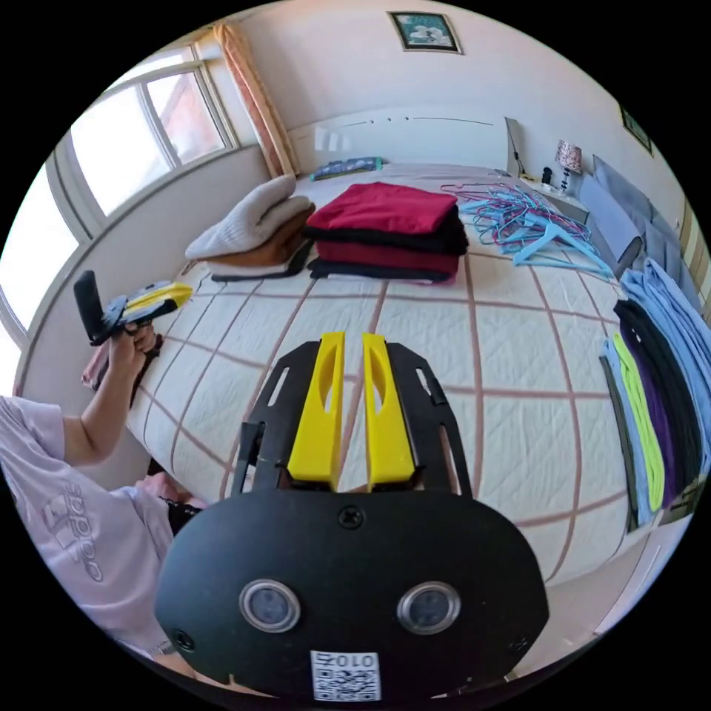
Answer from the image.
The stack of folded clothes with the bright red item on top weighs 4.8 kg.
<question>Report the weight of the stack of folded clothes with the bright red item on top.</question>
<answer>The stack weighs 4.8 kg.</answer>
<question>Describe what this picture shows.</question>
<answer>A gripper with yellow fingers faces a bed holding stacks of folded clothes and a pile of hangers, while a person at the left holds another gripper.</answer>
<question>Of point (333, 175) and the folded red short sleeve near (385, 208), which is a longer way from the camera? Reply in plain English.</question>
<answer>In this photo, of point (333, 175) and the folded red short sleeve near (385, 208), the more distant one is point (333, 175).</answer>
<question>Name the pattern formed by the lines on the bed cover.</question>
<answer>A grid of large squares</answer>
<question>Please give distance of the quilted bed near (518, 415) from the folded red short sleeve near (385, 208). Reply in plain English.</question>
<answer>A straight line from the quilted bed near (518, 415) to the folded red short sleeve near (385, 208) would be 18.5 inches long.</answer>
<question>Please verify whether the lens is less than 8 inches from the quilted bed near (518, 415).</question>
<answer>no</answer>
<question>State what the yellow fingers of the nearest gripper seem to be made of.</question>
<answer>They seem to be made of plastic.</answer>
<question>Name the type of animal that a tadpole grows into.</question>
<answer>A frog or toad</answer>
<question>Please report the distance between the lens and point (200, 255). Reply in plain English.</question>
<answer>Seen from the camera, point (200, 255) lies at a depth of 20.0 inches.</answer>
